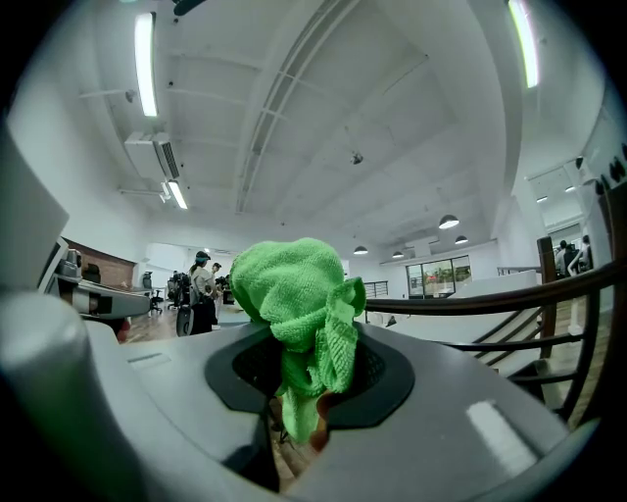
Q: Estimate the distance between the camera and point (375, 261). (Unit: feet) No need to be exact.
A: The depth is 21ft.
Q: distance between point (342, 109) and point (308, 285)? (Unit: feet) No need to be exact.
A: approx 9ft
Q: Estimate the camera's range to point (342, 109). (Unit: feet) No need to be exact.
A: It's 6ft away.
Q: Under 21ft from the camera, point (411, 216)?
A: Yes
Q: Any idea how far point (302, 231) is from point (196, 208)? (Unit: feet) No need to be exact.
A: That's roughly 12ft.
Q: please estimate depth for point (295, 148)
(Unit: feet) No need to be exact.
A: I'd say 8ft.
